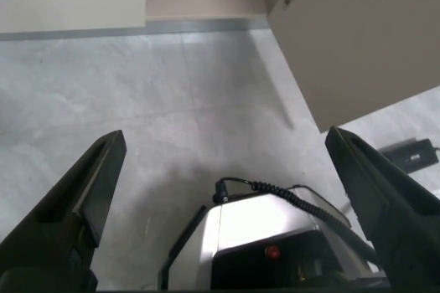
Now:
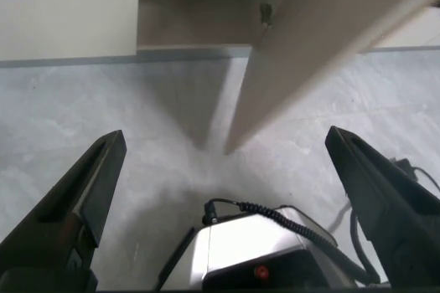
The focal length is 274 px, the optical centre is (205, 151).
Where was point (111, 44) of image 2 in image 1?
[119, 15]
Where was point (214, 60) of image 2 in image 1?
[228, 32]
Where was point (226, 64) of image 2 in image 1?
[242, 37]
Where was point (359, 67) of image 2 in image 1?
hidden
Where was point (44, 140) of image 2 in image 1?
[54, 116]
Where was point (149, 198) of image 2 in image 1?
[160, 176]
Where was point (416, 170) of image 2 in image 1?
[437, 150]
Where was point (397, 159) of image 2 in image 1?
[418, 139]
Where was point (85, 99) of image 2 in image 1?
[94, 73]
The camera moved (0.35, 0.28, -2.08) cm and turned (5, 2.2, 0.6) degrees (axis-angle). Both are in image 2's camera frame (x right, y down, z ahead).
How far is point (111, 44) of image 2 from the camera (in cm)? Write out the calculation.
In image 1: (119, 15)
Lens distortion: small
With the camera's turn undone = (119, 15) rotated by (-5, -2.2, -0.6) degrees = (110, 43)
Disparity in x = 110 - 111 = -1 px, too small to triangulate
Depth by eye ≈ 71.4 cm
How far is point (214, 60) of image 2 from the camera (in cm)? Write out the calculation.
In image 1: (228, 32)
Lens distortion: small
With the camera's turn undone = (228, 32) rotated by (-5, -2.2, -0.6) degrees = (216, 60)
Disparity in x = 216 - 214 = 2 px, too small to triangulate
Depth by eye ≈ 97.8 cm
